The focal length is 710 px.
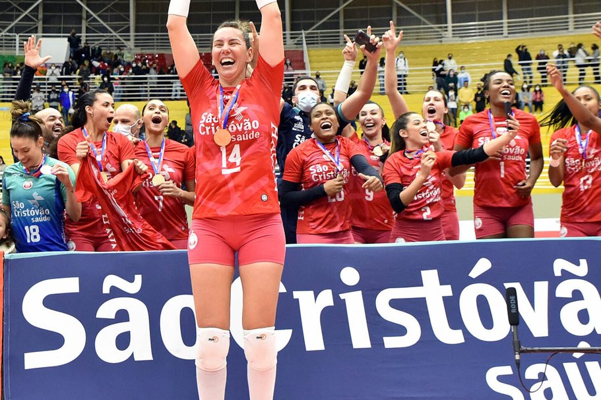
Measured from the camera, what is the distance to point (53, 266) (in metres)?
3.71

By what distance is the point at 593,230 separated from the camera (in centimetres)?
566

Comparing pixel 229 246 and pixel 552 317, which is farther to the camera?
pixel 552 317

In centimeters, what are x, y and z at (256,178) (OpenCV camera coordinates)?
(-21, -10, 337)

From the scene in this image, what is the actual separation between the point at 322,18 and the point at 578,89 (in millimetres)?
25412

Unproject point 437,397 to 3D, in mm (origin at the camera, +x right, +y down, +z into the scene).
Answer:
(714, 1045, 3928)

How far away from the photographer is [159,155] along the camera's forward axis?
17.2 ft

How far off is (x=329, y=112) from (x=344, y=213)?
773mm

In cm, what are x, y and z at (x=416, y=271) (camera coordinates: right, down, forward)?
(66, 41, 420)

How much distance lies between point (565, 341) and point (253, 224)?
81.2 inches

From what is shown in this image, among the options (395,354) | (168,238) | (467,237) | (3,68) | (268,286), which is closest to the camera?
(268,286)

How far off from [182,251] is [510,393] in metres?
1.93

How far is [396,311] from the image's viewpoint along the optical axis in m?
4.08

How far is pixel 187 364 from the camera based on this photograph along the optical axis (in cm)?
373

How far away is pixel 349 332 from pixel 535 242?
129 centimetres

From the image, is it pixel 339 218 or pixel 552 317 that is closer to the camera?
pixel 552 317

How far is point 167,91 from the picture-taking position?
25.4 metres

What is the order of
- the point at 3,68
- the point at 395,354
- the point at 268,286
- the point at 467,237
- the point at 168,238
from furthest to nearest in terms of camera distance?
the point at 3,68, the point at 467,237, the point at 168,238, the point at 395,354, the point at 268,286

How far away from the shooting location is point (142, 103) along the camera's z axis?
2239 cm

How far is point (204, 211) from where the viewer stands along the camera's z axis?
10.9 feet

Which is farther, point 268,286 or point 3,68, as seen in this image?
point 3,68

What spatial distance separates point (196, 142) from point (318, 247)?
1040mm

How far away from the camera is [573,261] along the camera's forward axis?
4439 millimetres
